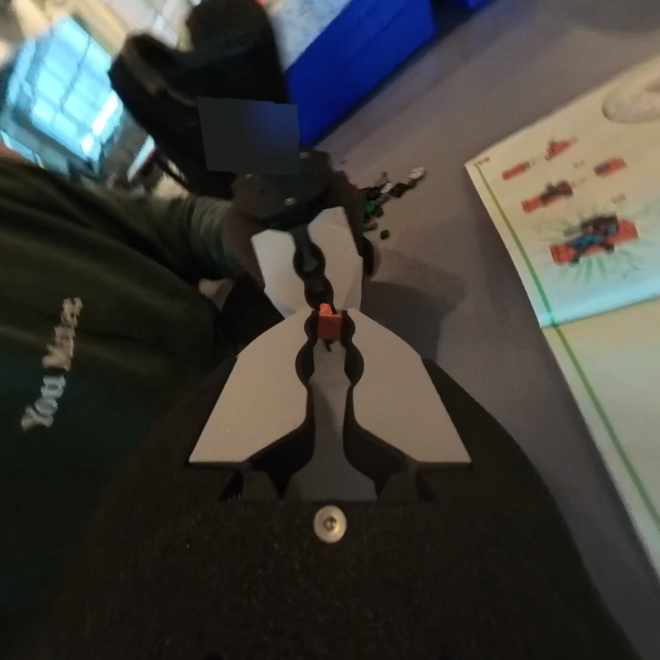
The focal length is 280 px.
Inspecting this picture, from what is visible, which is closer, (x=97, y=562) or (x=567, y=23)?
(x=97, y=562)

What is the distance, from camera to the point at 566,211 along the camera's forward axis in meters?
0.177

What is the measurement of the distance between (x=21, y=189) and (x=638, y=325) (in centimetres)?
50.4

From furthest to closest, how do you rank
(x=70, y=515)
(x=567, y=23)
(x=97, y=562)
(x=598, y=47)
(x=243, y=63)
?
(x=567, y=23) → (x=598, y=47) → (x=70, y=515) → (x=243, y=63) → (x=97, y=562)

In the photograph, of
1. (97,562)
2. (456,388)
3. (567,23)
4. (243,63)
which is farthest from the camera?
(567,23)

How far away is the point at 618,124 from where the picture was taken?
189 millimetres

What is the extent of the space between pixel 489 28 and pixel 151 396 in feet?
1.856

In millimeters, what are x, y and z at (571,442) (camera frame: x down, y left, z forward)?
(62, -132, 152)

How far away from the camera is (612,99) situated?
0.205m

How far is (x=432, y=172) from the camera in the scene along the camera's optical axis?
29.6 centimetres

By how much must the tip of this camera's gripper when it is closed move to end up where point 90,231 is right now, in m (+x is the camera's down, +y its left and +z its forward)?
(-0.096, 0.254, 0.150)

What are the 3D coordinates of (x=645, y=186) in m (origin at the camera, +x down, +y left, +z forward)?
(-0.081, -0.177, 0.156)

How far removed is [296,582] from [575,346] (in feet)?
0.637

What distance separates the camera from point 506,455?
0.213 feet

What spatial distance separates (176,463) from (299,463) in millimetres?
30

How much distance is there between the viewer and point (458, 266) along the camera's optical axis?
0.234 meters

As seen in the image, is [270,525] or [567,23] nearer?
[270,525]

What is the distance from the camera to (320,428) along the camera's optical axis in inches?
9.80

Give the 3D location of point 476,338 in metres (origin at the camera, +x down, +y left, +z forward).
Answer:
(0.006, -0.107, 0.202)

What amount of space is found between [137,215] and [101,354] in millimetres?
215

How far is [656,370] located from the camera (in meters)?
0.141

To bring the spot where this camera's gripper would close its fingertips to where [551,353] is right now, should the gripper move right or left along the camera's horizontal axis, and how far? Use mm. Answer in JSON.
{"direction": "right", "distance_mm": 137}

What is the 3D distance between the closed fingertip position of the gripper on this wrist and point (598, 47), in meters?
0.341

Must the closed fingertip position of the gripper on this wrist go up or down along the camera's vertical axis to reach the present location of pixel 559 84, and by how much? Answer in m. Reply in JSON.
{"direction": "up", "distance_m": 0.210}

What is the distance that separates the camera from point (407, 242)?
27.7 cm

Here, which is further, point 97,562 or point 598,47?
point 598,47

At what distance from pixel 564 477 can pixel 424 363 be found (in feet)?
0.419
